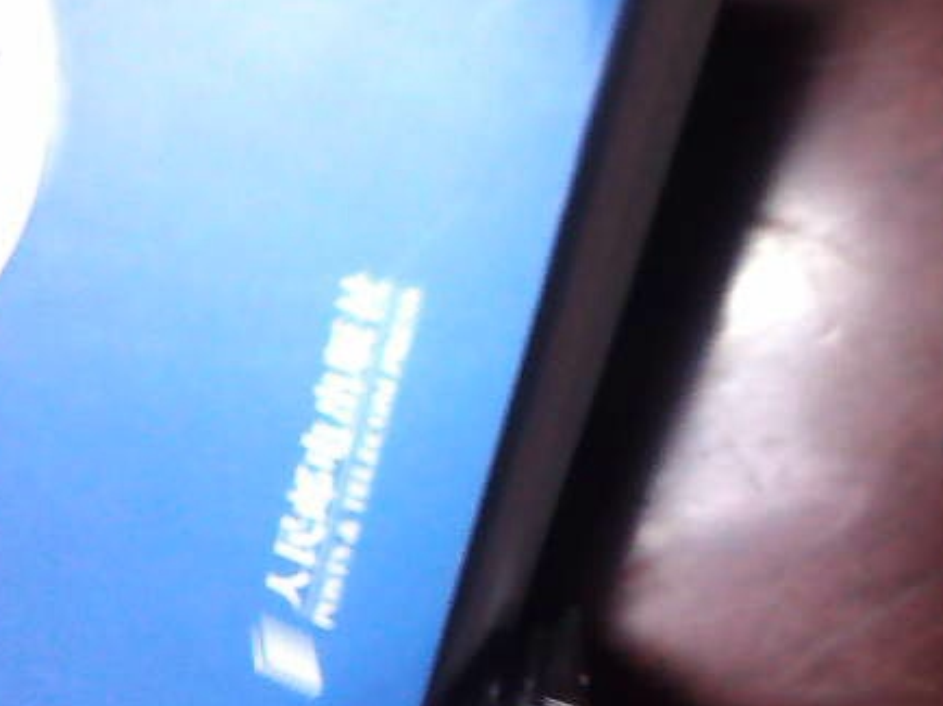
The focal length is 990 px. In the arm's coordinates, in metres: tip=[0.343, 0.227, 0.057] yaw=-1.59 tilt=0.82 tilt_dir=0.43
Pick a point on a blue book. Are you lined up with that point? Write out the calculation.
Blue book: at (300, 55)
Going straight down, the gripper lands at: (513, 655)
Gap right in the picture ≈ 0.001 m
Gap up in the picture ≈ 0.048 m
Picture right, in the arm's axes = (cos(yaw), sin(yaw)) = (cos(-1.59), sin(-1.59)) = (-0.019, -1.000)
Picture up, in the arm's axes = (-sin(yaw), cos(yaw)) = (1.000, -0.019)
Move = gap right × picture right + gap up × picture up = 0.001 × (-0.019, -1.000) + 0.048 × (1.000, -0.019) = (0.048, -0.002) m
Target = tip + move = (0.343, 0.227) + (0.048, -0.002) = (0.391, 0.225) m
Distance to move = √(0.048² + (-0.002)²) = 0.048 m
Lined up (within 0.02 m)? 0.048 ≥ 0.02, so no
